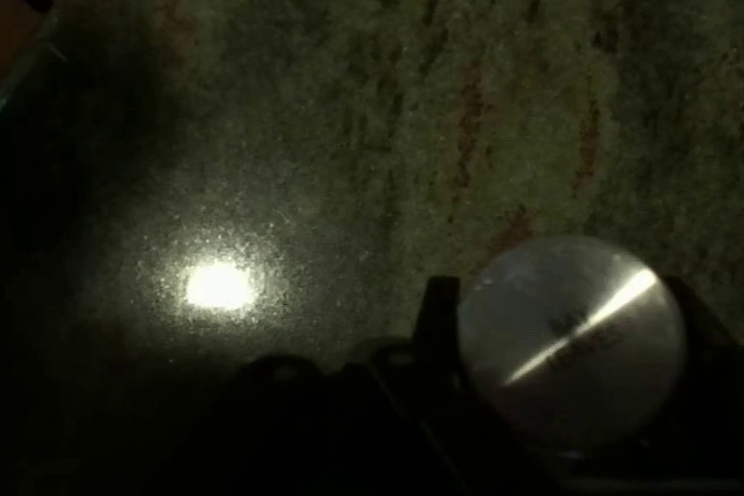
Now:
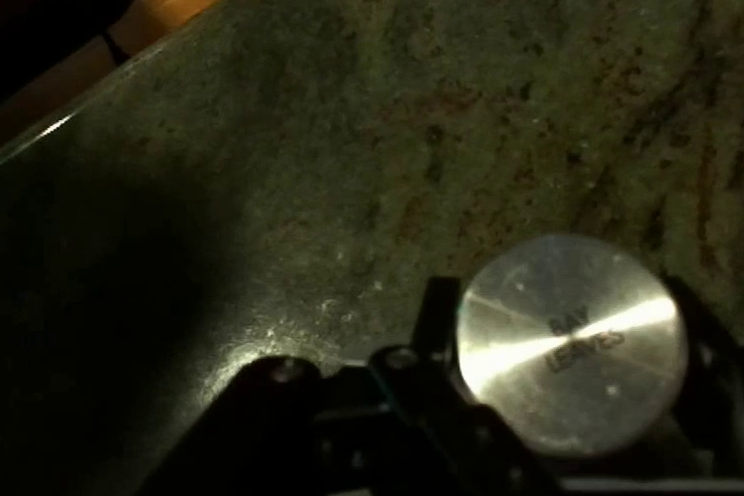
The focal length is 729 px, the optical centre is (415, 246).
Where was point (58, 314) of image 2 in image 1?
[204, 79]
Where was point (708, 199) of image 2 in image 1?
out of view
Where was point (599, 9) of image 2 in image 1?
out of view
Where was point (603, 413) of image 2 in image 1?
moved
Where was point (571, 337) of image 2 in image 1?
moved
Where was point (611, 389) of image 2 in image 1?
moved
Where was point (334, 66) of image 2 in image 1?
out of view
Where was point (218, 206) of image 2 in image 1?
out of view
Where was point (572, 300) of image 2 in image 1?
moved
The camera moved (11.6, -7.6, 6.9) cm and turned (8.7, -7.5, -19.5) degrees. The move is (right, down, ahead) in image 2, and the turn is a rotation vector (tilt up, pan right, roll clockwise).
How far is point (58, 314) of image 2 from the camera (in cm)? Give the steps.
Match in image 1: (204, 79)
Lens distortion: small
With the camera's turn undone = (204, 79) rotated by (-8.7, 7.5, 19.5) degrees = (353, 151)
Shift in x = 353 - 58 = 295 px
Pixels from centre = 353 - 415 = -62 px
Depth = (focal length × move right - pixels from centre × move ahead) / shift = (729 × 11.6 - (-62) × 6.9) / 295 = (8456.4 - (-427.8)) / 295 = 8884.2 / 295 = 30.1 cm
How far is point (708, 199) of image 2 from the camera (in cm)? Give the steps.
Match in image 1: out of view, so can't triangulate
Depth ≈ 32.0 cm
